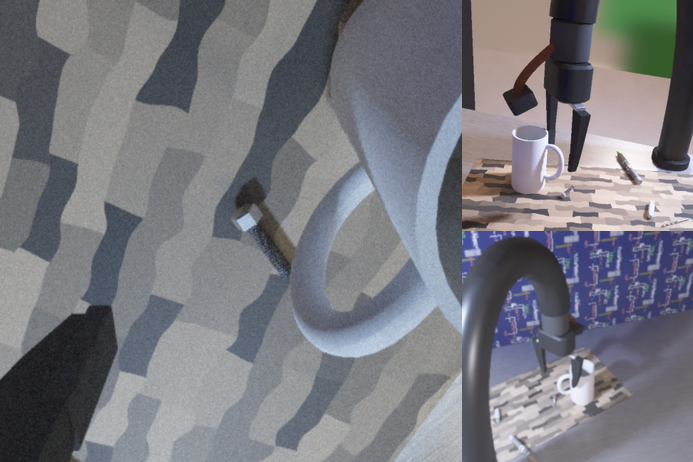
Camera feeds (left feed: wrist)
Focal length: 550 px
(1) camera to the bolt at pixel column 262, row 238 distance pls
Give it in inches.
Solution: 7.9in
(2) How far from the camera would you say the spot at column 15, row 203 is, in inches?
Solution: 8.2in
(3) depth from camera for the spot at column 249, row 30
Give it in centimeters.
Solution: 17.8cm
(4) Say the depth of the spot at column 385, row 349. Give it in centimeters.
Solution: 22.8cm
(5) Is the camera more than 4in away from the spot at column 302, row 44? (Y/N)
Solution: Y
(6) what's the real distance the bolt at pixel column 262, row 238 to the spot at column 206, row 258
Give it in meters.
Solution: 0.026m
